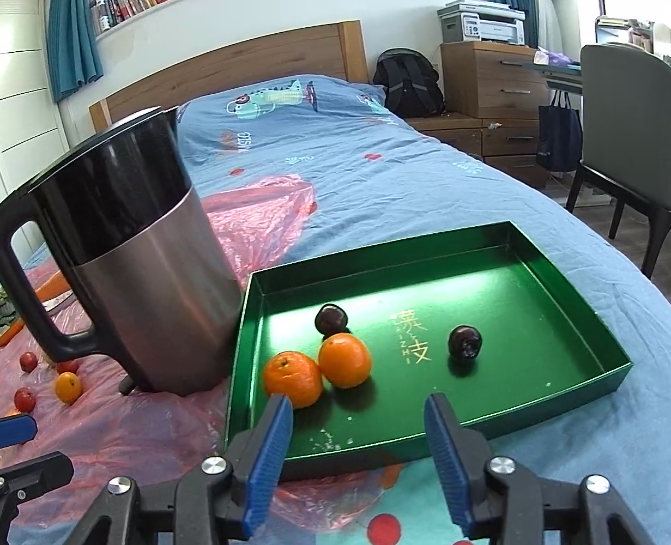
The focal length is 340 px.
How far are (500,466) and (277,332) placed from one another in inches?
10.72

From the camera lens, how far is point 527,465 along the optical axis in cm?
16.2

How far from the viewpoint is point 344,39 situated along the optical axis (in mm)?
1463

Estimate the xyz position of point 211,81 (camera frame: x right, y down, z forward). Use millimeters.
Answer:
(-667, -1034, 1498)

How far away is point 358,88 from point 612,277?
1464mm

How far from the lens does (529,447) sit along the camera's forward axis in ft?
0.567

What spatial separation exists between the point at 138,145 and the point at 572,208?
1.286 m

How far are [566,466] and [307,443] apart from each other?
0.598 feet

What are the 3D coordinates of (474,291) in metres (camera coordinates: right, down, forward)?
(0.136, 0.016, 0.309)

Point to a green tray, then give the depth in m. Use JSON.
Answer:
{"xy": [504, 297], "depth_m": 0.294}

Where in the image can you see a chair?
[635, 128]

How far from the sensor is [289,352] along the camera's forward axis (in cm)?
24.3

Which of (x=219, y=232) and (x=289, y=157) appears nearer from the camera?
(x=219, y=232)

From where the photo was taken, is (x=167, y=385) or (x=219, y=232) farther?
(x=219, y=232)

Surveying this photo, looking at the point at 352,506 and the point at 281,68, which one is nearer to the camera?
the point at 352,506

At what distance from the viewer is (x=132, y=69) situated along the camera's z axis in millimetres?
1388

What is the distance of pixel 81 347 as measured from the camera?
227 mm

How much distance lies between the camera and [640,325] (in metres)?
0.214

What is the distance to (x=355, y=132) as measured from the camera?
104.3 cm
